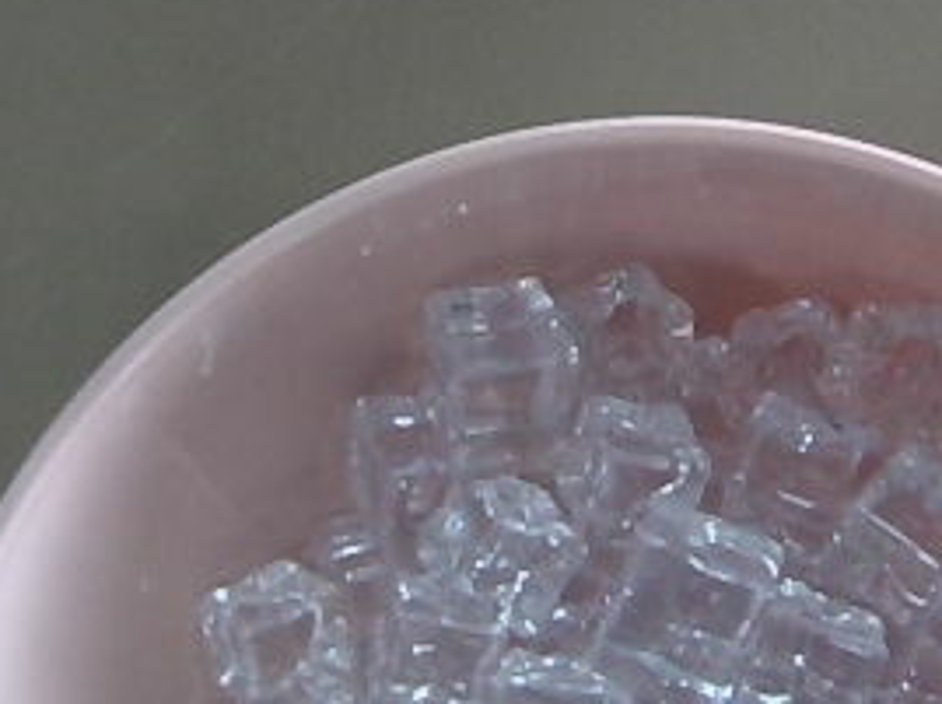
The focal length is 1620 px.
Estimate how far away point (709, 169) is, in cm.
22.1
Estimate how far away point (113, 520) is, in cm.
23.7
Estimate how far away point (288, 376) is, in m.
0.25
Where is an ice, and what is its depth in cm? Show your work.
Location: (499, 548)
Opposite edges: (439, 508), (562, 588)
Apparent size = sqrt((562 - 439)^2 + (588 - 508)^2) = 147 px
Real size ≈ 2.4 cm
Distance from the camera = focal length * real size / apparent size = 1620 * 2.4 / 147 = 26.4 cm
